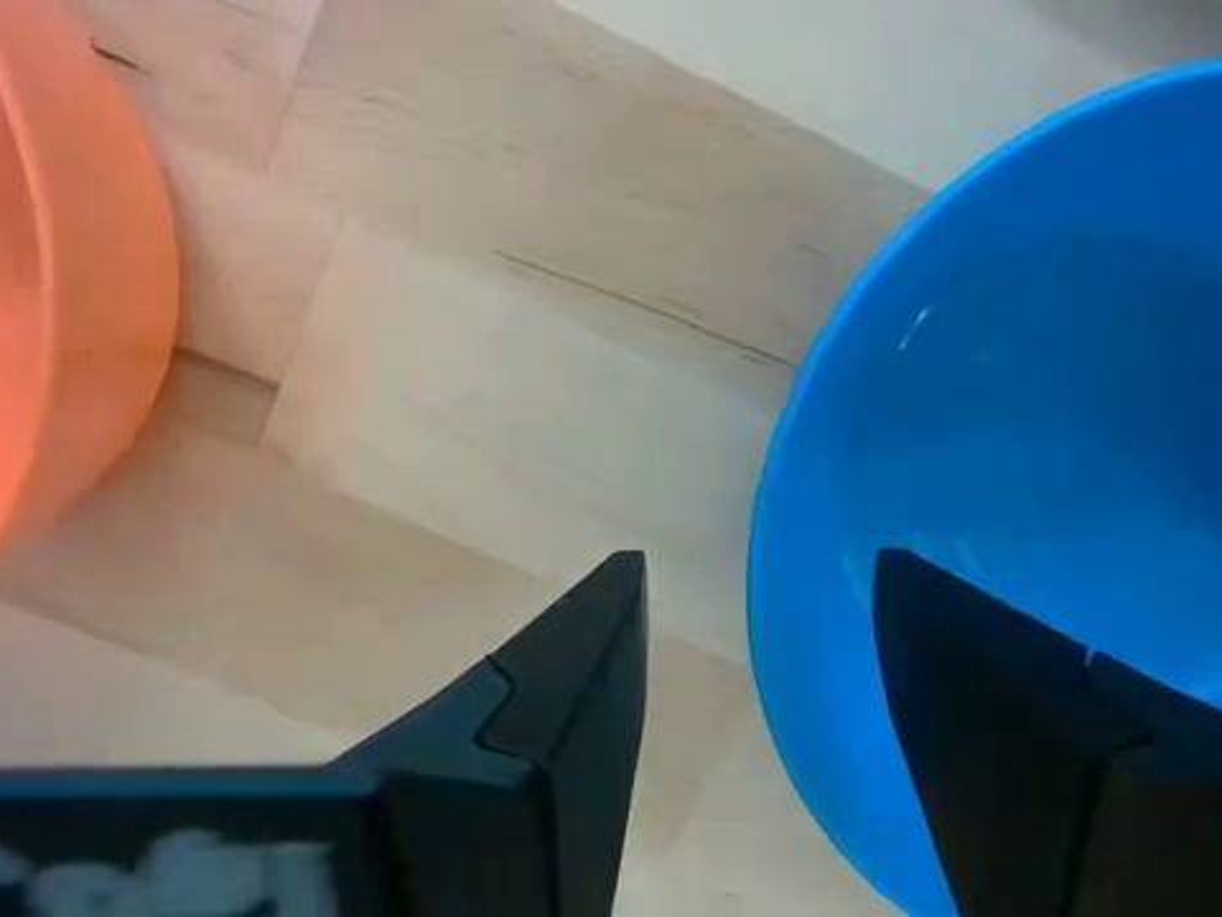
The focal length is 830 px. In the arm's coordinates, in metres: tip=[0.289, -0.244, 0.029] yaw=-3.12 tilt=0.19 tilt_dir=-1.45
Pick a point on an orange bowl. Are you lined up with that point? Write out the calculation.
Orange bowl: pixel (34, 149)
Where the gripper would land: (780, 594)
Offset right in the image ≈ -0.084 m
Offset up in the image ≈ 0.054 m
Image right, in the arm's axes = (cos(yaw), sin(yaw)) = (cos(-3.12), sin(-3.12)) = (-1.000, -0.022)
Image up, in the arm's axes = (-sin(yaw), cos(yaw)) = (0.022, -1.000)
Move = offset right × image right + offset up × image up = -0.084 × (-1.000, -0.022) + 0.054 × (0.022, -1.000) = (0.085, -0.052) m
Goal = tip + move = (0.289, -0.244) + (0.085, -0.052) = (0.374, -0.296) m
Length of the move = √(0.085² + (-0.052)²) = 0.100 m
Lined up (within 0.02 m)? 0.100 ≥ 0.02, so no
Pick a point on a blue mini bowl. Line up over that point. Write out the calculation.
Blue mini bowl: pixel (1154, 398)
Where the gripper would land: (780, 594)
Offset right in the image ≈ 0.068 m
Offset up in the image ≈ 0.023 m
Image right, in the arm's axes = (cos(yaw), sin(yaw)) = (cos(-3.12), sin(-3.12)) = (-1.000, -0.022)
Image up, in the arm's axes = (-sin(yaw), cos(yaw)) = (0.022, -1.000)
Move = offset right × image right + offset up × image up = 0.068 × (-1.000, -0.022) + 0.023 × (0.022, -1.000) = (-0.067, -0.024) m
Goal = tip + move = (0.289, -0.244) + (-0.067, -0.024) = (0.222, -0.268) m
Length of the move = √((-0.067)² + (-0.024)²) = 0.071 m
Lined up before the move (within 0.02 m)? 0.071 ≥ 0.02, so no
